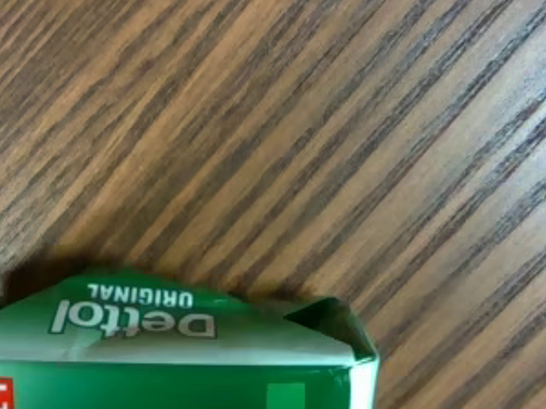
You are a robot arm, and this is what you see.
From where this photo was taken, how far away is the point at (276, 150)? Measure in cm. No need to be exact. Its depth is about 9 centimetres.
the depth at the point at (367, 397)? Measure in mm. It's roughly 71 millimetres from the lens.
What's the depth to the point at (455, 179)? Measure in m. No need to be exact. About 0.09 metres.
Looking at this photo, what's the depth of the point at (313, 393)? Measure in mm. About 69 millimetres.
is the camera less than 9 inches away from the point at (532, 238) yes
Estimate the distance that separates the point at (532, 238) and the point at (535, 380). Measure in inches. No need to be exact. Somewhere around 1 inch.
